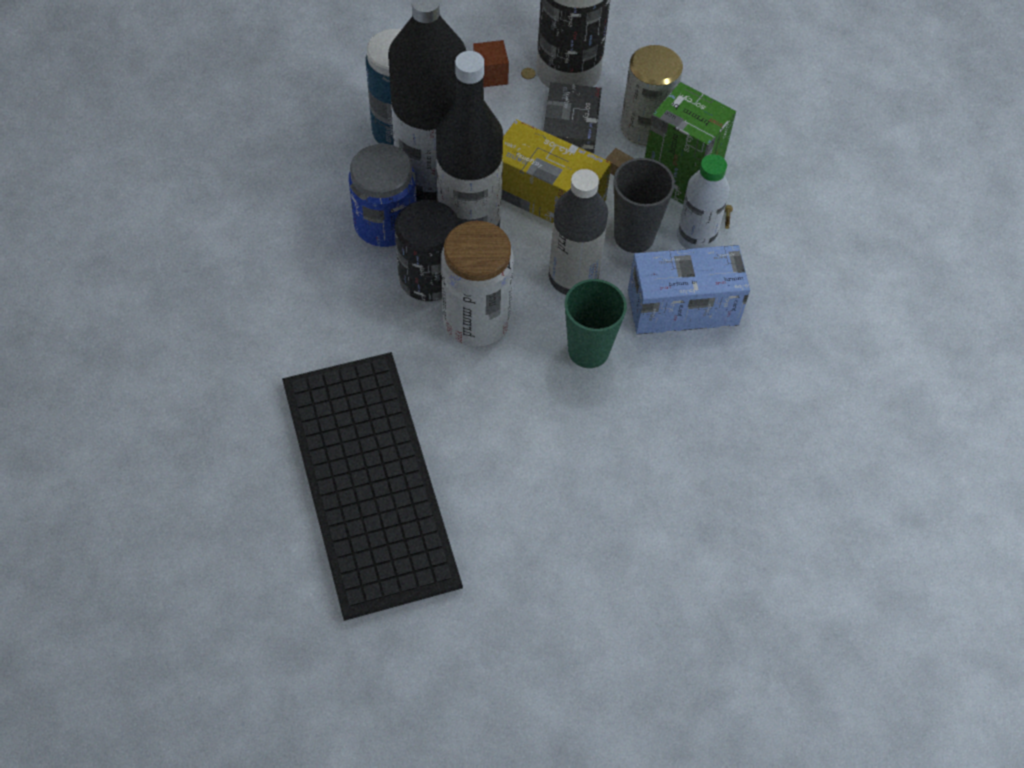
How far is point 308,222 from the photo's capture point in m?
1.69

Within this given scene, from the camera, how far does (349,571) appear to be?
1448 millimetres

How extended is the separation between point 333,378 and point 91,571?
1.106ft

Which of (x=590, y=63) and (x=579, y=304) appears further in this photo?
(x=590, y=63)

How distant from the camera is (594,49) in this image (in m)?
1.75

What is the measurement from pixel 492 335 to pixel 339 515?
0.28m

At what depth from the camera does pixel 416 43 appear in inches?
58.35

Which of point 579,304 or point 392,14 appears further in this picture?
point 392,14

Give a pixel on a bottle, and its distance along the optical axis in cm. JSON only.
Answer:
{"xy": [422, 88], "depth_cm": 151.1}

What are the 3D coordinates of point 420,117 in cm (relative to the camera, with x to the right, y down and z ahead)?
(-10.4, -30.4, 155.4)

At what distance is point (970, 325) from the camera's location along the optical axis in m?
1.64

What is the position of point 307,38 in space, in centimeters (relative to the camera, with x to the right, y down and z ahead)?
(-27.7, -46.7, 184.5)

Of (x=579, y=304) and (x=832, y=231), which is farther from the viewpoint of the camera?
(x=832, y=231)

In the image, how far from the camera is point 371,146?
1612 millimetres

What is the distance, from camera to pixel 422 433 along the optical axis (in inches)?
61.00

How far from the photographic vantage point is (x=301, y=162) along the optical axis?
1.74 m

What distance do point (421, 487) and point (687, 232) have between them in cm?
46.3

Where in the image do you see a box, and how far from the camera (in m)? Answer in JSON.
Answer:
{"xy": [544, 169], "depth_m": 1.649}

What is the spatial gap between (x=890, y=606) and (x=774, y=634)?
132 mm
